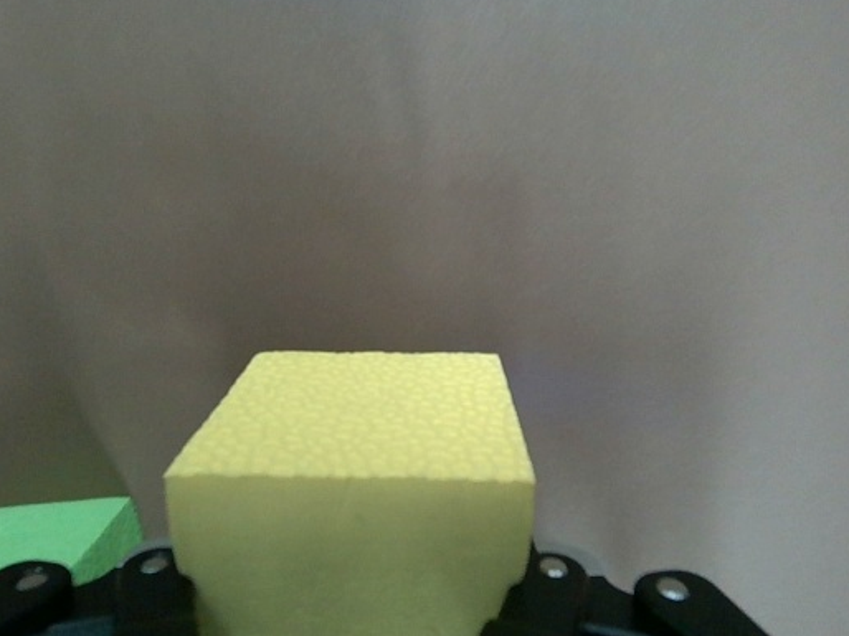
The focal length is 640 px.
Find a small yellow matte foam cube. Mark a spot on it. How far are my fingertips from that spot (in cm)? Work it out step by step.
Where the fingertips would meet: pixel (373, 528), depth ≈ 16.4 cm
Small yellow matte foam cube: pixel (350, 494), depth ≈ 9.9 cm
Forward = object depth - fingertip depth = 9.9 - 16.4 = -6.5 cm
Right of the fingertips ≈ 0.1 cm
Down from the fingertips ≈ -3.0 cm
Distance = sqrt(forward^2 + right^2 + down^2) = sqrt((-6.5)^2 + 0.1^2 + (-3.0)^2) = 7.2 cm
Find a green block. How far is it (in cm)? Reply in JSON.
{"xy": [86, 536], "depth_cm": 20.7}
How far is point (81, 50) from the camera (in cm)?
19.3
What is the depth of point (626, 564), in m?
0.23
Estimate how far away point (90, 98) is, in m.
0.20
